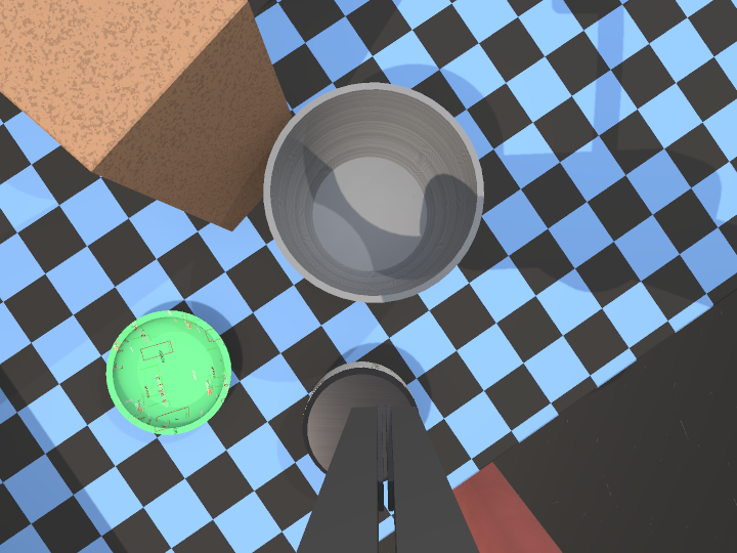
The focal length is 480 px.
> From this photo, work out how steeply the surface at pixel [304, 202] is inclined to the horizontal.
roughly 68 deg
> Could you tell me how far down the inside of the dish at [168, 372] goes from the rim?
roughly 1.3 centimeters
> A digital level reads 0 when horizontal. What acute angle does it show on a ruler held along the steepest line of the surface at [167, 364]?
roughly 0 deg
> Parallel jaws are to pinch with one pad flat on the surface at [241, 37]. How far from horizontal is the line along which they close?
roughly 0 deg
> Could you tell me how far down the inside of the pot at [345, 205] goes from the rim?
roughly 8.8 centimeters
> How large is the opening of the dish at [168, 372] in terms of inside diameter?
roughly 8.3 centimeters
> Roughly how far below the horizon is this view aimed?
roughly 88 deg
